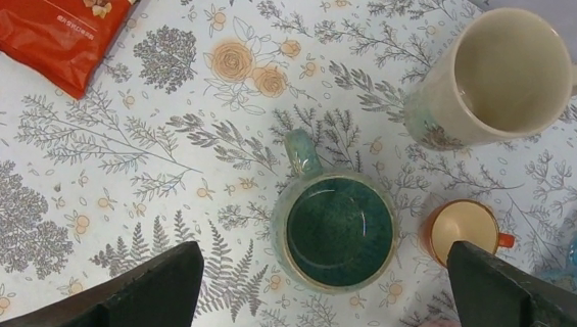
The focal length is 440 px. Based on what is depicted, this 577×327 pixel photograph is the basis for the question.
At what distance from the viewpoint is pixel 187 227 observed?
41.4 cm

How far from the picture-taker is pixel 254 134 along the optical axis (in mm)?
427

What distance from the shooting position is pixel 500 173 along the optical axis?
0.435 meters

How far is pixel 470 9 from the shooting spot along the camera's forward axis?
0.453 m

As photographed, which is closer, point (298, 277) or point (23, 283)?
point (298, 277)

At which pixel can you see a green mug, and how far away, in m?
[340,232], 0.408 m

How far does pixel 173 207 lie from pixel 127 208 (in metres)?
0.041

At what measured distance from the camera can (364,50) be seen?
1.449 feet

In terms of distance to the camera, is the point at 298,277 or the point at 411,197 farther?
the point at 411,197

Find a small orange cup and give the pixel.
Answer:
(465, 232)

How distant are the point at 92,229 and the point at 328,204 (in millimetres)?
215

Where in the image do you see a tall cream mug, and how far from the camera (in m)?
(502,72), 0.363 m

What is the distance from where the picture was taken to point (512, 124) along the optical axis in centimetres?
35.3

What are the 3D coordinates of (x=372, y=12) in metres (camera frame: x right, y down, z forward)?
(0.084, -0.150, 0.446)

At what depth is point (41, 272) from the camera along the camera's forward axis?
404 mm

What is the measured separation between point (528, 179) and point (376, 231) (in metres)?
0.185

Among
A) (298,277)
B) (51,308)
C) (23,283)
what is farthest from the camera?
(23,283)

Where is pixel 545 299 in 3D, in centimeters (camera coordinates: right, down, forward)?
(5.3, 2.8, 8.4)

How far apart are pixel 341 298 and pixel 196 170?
183mm

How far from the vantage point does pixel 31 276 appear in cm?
40.3
